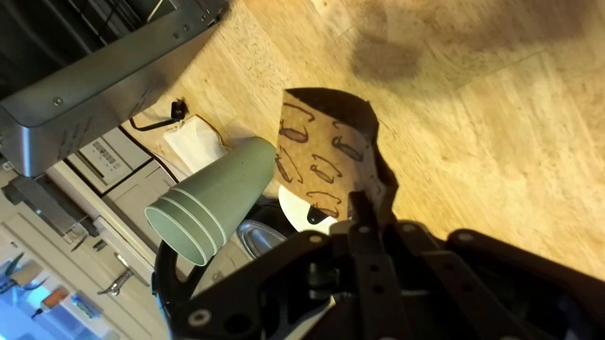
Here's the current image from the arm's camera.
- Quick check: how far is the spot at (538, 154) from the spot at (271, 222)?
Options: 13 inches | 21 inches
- 13 inches
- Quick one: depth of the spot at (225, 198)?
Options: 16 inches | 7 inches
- 16 inches
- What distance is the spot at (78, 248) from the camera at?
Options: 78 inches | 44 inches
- 78 inches
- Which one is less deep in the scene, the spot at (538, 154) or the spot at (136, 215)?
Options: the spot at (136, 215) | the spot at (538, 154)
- the spot at (538, 154)
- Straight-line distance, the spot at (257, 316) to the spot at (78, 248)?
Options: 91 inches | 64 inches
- 91 inches
